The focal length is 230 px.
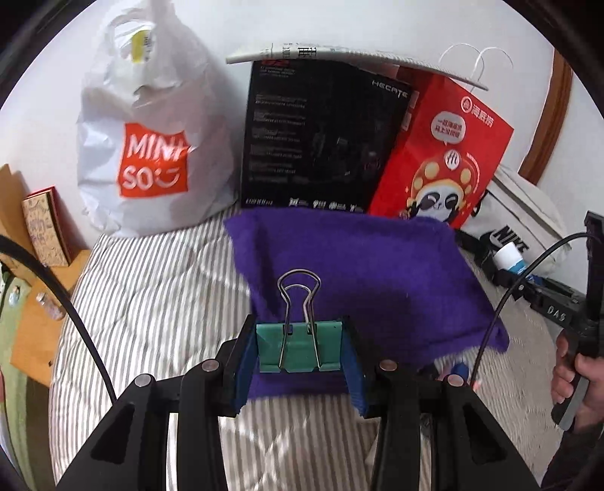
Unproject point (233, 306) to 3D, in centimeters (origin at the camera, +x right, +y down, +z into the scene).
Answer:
(-6.8, 4.8, 23.5)

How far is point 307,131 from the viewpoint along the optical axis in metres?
0.261

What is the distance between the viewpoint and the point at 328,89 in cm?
21.9

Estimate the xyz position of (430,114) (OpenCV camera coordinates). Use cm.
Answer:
(18.1, -19.9, 22.8)

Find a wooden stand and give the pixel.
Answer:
(34, 242)

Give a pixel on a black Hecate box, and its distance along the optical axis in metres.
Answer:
(321, 140), 0.272 metres

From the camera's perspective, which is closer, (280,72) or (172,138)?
(172,138)

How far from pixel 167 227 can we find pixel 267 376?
0.745 ft

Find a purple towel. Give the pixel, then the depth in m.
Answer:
(378,272), 0.296 m

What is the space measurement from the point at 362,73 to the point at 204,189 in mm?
244

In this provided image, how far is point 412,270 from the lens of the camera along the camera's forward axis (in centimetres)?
30.9

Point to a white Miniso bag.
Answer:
[151,151]

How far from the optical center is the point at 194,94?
15.3 cm

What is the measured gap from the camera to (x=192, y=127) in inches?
6.75

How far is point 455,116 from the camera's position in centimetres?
22.7

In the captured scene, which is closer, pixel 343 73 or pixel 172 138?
pixel 172 138

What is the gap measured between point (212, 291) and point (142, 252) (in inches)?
4.74

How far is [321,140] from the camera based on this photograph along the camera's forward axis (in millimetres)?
272

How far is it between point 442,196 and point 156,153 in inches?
16.28

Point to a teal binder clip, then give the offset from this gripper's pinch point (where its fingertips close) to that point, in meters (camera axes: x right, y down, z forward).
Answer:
(300, 346), offset (0.002, 0.006, -0.024)

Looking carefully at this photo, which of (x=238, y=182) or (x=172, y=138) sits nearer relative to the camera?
(x=172, y=138)

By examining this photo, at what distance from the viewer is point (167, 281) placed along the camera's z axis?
239 mm
